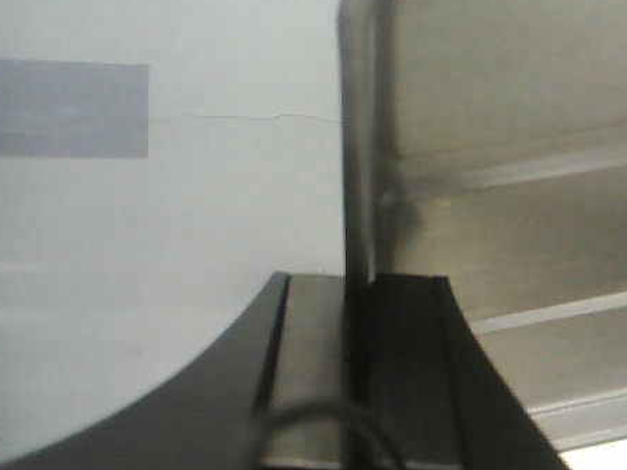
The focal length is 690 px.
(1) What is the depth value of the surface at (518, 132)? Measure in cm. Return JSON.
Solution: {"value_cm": 17.0}
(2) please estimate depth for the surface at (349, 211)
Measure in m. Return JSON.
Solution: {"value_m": 0.127}
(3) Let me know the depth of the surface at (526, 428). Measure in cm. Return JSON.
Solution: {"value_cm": 7.8}
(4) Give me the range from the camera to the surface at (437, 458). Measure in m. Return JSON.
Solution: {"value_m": 0.073}
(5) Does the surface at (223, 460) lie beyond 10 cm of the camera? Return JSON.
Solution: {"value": false}
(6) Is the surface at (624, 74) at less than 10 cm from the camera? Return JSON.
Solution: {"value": false}
